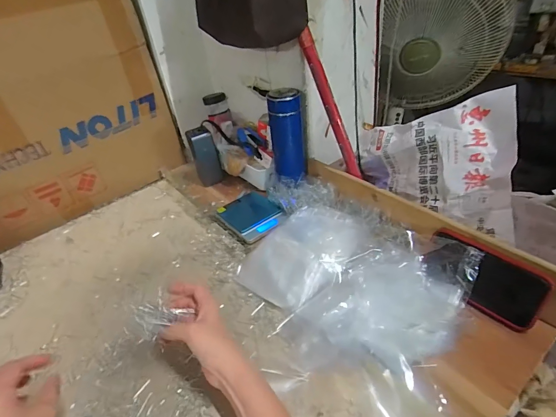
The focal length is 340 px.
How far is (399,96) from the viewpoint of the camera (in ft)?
3.112

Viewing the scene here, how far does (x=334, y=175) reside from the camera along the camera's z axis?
2.165 feet

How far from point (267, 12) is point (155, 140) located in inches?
18.01

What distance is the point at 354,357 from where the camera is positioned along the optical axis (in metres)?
0.443

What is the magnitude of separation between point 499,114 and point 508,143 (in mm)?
44

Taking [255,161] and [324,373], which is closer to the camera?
[324,373]

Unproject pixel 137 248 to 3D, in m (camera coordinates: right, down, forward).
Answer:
(-0.271, 0.078, 0.662)

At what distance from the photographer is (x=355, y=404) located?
402mm

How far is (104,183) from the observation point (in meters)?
0.781

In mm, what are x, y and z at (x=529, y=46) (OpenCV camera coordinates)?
(1121, -720, 1527)

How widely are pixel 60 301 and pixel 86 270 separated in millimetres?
70

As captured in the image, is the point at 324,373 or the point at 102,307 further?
the point at 102,307

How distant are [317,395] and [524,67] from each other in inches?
71.71

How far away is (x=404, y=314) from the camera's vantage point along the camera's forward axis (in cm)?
46.8

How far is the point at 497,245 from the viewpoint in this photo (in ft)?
1.537

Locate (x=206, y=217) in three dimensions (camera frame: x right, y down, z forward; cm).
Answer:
(-14.7, 1.9, 70.6)

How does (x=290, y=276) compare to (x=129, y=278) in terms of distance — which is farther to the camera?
(x=129, y=278)

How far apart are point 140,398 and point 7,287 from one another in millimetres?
364

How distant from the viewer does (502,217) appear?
1.585ft

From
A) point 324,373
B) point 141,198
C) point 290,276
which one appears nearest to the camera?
point 324,373

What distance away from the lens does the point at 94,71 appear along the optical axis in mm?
665

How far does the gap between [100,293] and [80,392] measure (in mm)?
173

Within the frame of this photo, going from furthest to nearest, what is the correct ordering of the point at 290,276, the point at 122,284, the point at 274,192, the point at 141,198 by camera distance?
the point at 141,198, the point at 274,192, the point at 122,284, the point at 290,276
